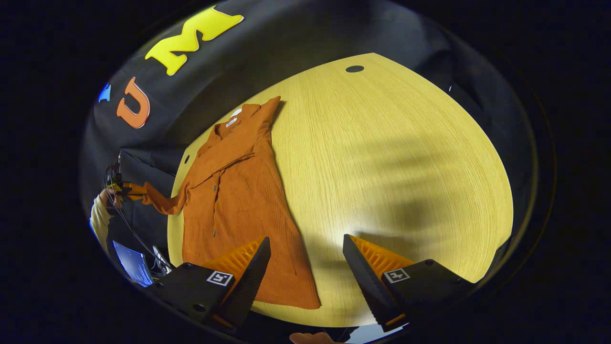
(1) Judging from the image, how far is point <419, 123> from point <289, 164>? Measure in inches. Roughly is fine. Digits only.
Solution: 9
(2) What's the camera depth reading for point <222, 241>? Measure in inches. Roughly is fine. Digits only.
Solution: 10
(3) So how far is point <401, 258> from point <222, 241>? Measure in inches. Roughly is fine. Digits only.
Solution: 12
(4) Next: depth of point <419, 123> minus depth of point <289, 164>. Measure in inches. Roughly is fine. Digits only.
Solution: -3
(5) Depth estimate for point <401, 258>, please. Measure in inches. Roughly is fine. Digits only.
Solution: 3
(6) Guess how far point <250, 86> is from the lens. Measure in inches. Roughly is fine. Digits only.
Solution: 18
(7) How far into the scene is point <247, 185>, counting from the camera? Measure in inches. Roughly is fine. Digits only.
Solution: 11
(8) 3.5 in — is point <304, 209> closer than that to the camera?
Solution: no
